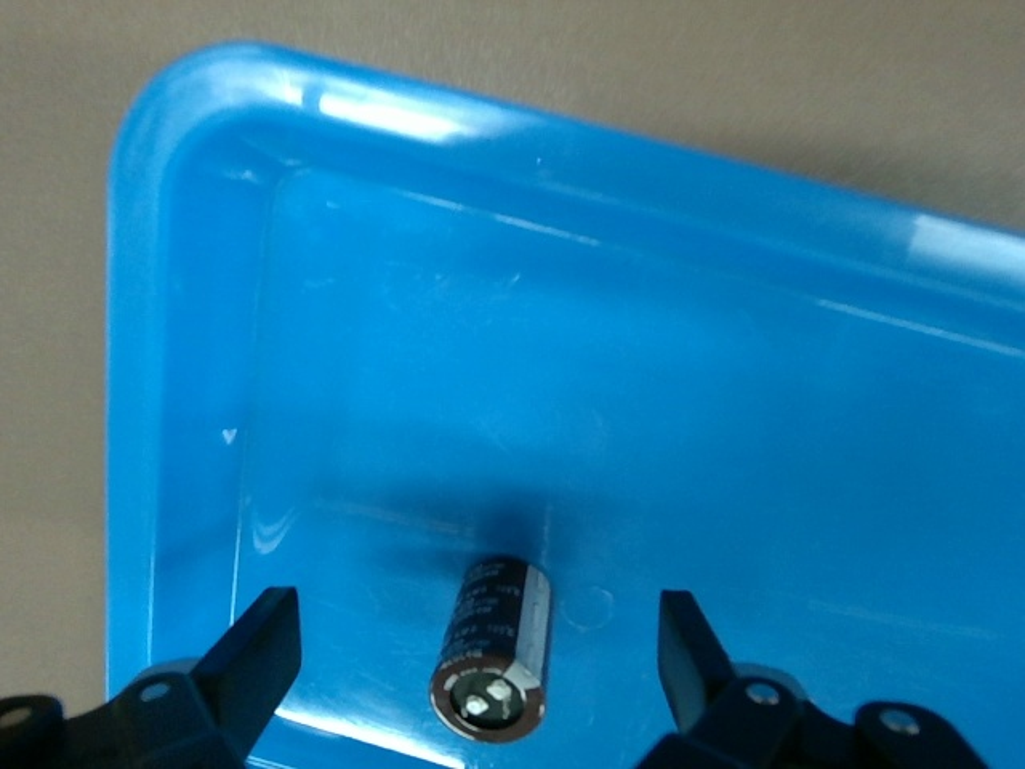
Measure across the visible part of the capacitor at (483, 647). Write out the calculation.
Physical size: about 2.8 cm
Endpoints: (443, 644), (548, 654)
Size in pixels = sqrt((548 - 443)^2 + (654 - 644)^2) = 105 px
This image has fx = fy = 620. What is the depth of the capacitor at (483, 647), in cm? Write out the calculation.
Depth = focal length * physical size / size in pixels = 620 * 2.8 / 105 = 16.5 cm
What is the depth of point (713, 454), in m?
0.171
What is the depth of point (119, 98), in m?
0.155
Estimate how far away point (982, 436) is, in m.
0.161
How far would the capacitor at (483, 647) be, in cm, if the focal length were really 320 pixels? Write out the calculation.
Depth = focal length * physical size / size in pixels = 320 * 2.8 / 105 = 8.5 cm
